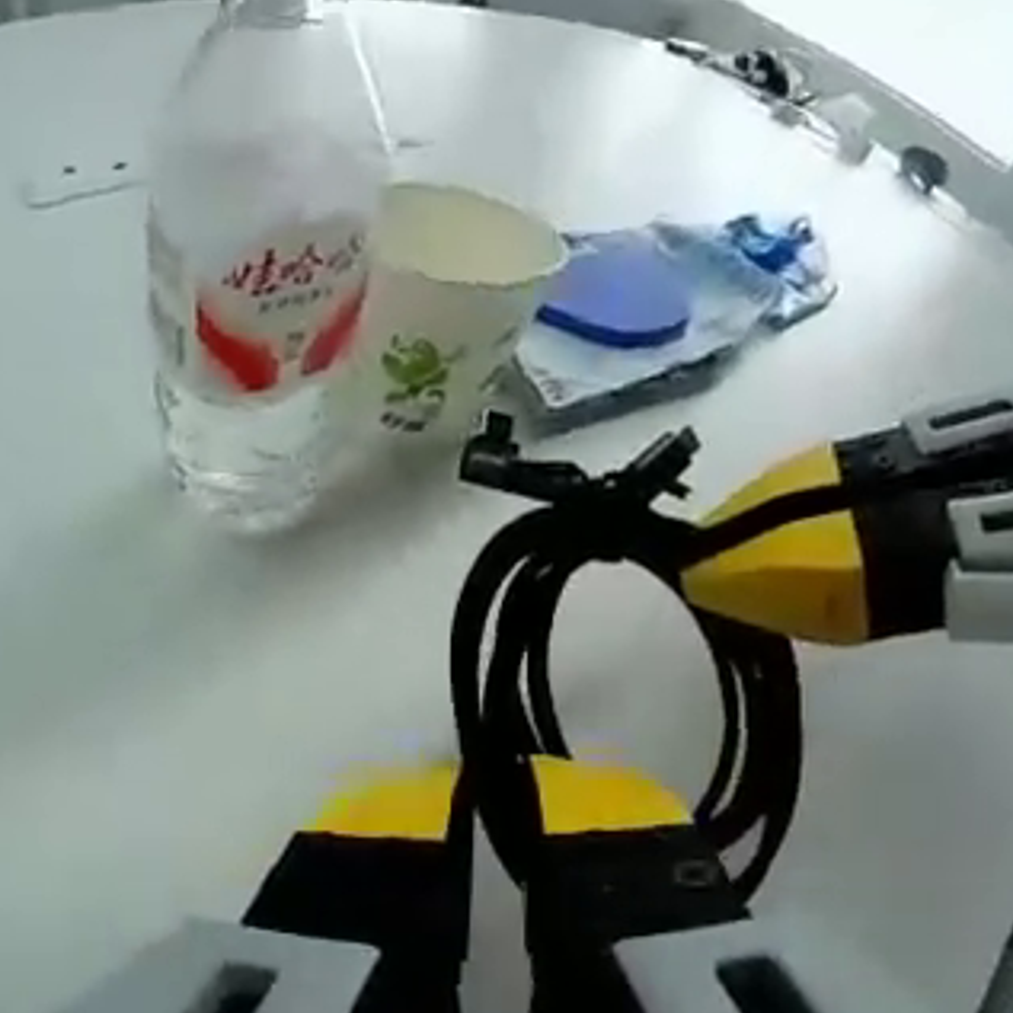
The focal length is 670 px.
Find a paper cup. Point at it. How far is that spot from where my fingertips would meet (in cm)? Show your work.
Where the fingertips would meet: at (484, 724), depth ≈ 12.4 cm
Paper cup: at (423, 314), depth ≈ 19.9 cm
Forward = object depth - fingertip depth = 19.9 - 12.4 = 7.5 cm
Right of the fingertips ≈ -2.0 cm
Down from the fingertips ≈ -9.6 cm
Total distance = sqrt(forward^2 + right^2 + down^2) = sqrt(7.5^2 + (-2.0)^2 + (-9.6)^2) = 12.3 cm
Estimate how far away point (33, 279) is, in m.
0.26
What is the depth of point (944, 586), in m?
0.12
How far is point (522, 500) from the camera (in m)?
0.25
